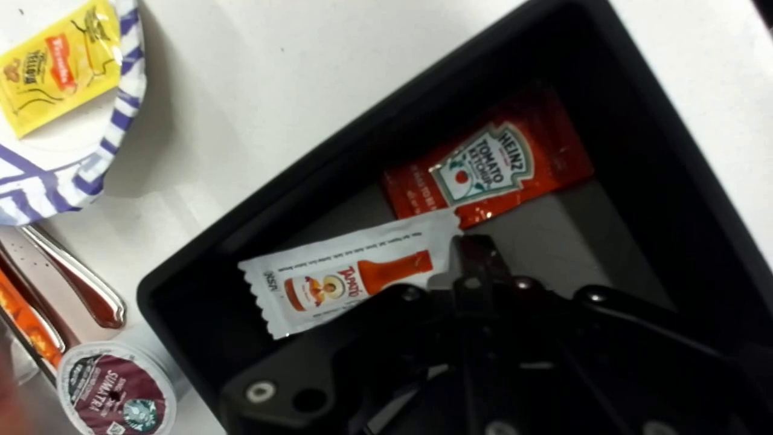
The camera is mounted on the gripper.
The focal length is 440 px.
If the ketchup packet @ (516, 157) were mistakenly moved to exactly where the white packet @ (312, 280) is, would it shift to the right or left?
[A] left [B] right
[A]
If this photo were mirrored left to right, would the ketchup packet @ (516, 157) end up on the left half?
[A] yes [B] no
[A]
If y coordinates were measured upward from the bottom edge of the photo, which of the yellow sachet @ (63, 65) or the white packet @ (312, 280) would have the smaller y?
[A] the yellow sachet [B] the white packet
[B]
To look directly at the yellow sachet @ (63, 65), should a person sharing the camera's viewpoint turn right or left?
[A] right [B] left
[B]
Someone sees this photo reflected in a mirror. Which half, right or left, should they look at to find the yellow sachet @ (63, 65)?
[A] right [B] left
[A]
